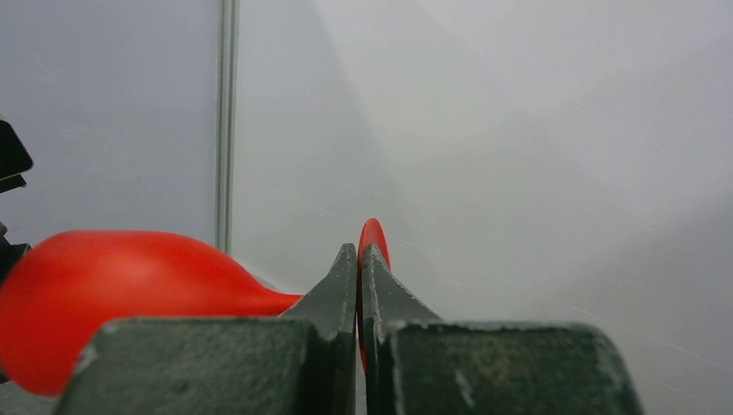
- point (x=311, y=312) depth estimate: 81 mm
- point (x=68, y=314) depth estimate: 163 mm
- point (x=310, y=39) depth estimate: 727 mm
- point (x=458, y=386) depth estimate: 31 mm
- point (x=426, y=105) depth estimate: 643 mm
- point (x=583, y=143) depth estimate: 537 mm
